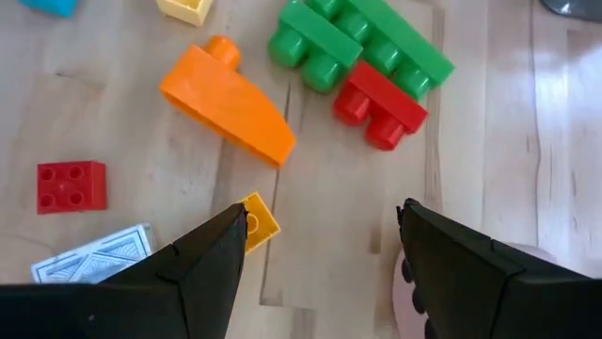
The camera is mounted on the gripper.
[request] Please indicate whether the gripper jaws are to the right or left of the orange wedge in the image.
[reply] right
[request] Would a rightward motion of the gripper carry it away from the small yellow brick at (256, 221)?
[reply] yep
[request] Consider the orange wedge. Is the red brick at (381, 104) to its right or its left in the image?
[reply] right
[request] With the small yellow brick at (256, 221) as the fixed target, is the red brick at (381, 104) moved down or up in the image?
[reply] down
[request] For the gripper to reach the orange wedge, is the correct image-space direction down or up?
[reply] up
